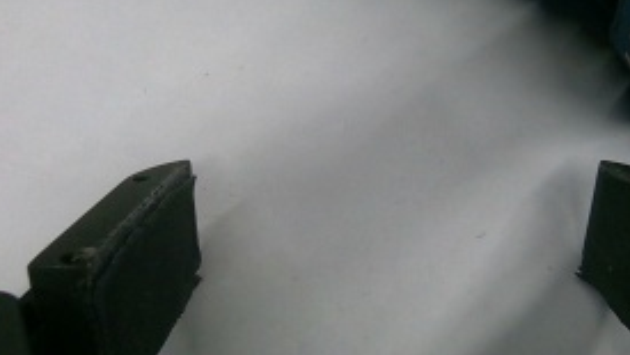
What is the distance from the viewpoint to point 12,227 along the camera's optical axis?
114mm

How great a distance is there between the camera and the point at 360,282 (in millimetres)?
106

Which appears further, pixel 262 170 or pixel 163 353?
pixel 262 170

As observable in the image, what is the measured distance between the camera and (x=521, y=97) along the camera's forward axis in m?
0.122

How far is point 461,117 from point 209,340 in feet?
0.251

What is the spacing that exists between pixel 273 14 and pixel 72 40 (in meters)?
0.056

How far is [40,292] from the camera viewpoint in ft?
0.197

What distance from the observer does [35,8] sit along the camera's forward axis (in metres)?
0.145

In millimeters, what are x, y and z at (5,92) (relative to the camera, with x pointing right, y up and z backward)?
(-80, 22, -132)

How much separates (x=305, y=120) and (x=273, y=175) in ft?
0.054

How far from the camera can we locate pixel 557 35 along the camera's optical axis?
0.128 metres

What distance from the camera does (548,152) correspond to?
0.115m

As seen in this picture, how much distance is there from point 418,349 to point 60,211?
7.9cm

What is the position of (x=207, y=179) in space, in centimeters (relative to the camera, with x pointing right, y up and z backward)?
(-2.5, 0.0, -11.8)

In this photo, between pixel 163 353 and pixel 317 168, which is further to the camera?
pixel 317 168

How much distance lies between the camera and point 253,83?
129mm

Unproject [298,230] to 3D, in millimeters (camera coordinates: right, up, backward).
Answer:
(-3, -12, -112)

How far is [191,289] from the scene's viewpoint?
0.323 feet

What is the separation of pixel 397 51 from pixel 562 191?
0.054m

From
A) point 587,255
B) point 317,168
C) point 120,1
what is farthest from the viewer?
point 120,1

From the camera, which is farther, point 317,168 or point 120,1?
point 120,1

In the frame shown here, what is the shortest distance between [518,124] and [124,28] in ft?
0.356

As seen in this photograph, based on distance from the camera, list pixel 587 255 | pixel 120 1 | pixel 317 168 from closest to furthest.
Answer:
pixel 587 255 → pixel 317 168 → pixel 120 1
